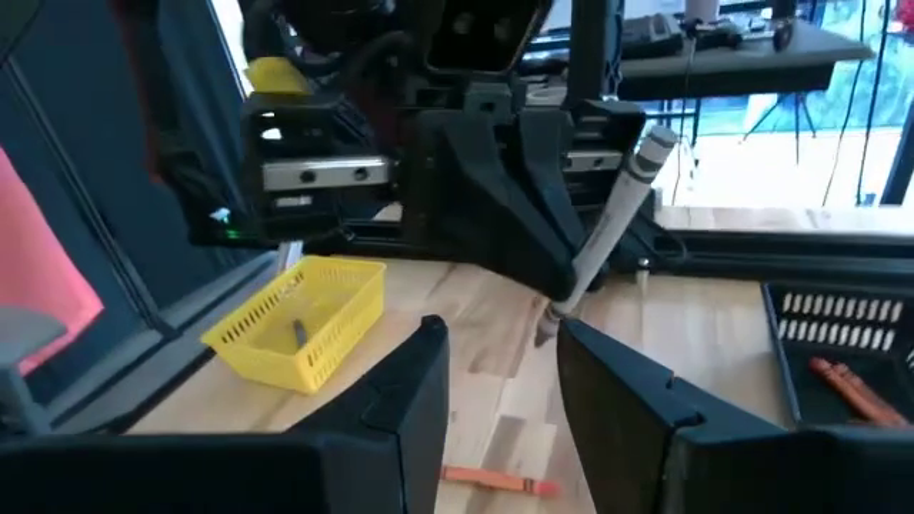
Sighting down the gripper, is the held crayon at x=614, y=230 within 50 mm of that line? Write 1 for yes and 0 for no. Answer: 1
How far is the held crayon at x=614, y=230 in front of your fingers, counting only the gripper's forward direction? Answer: 2.9 cm
